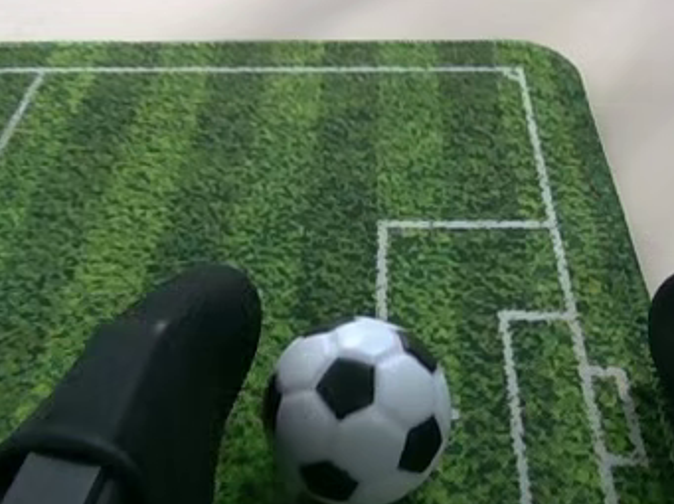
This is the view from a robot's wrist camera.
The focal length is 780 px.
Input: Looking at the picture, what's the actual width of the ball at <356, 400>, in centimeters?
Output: 2
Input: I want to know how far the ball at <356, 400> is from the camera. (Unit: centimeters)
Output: 9
